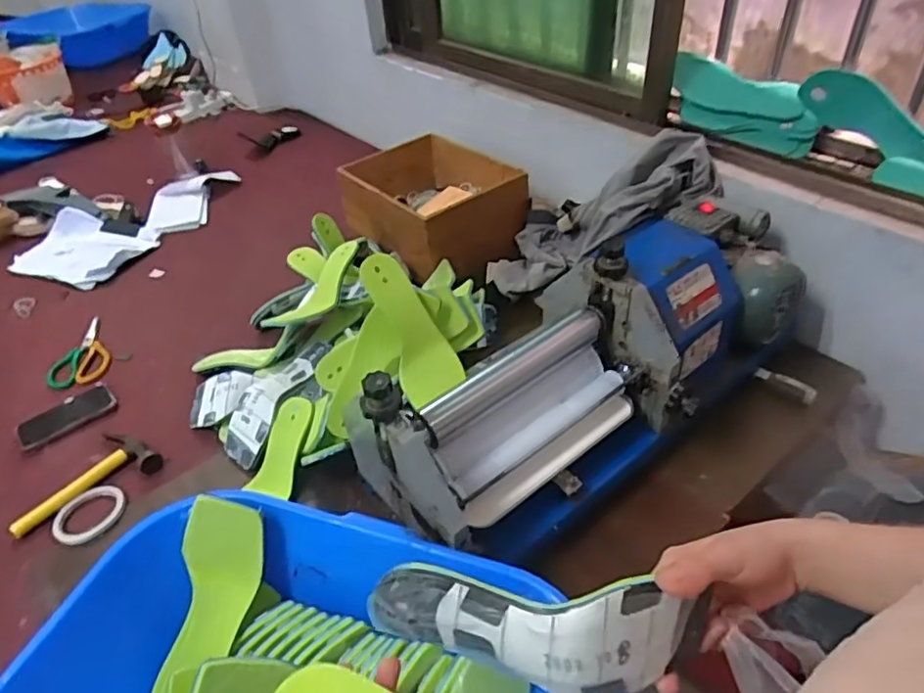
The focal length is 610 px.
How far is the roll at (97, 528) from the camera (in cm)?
87.7
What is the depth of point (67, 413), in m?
1.028
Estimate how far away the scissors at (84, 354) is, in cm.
116.4
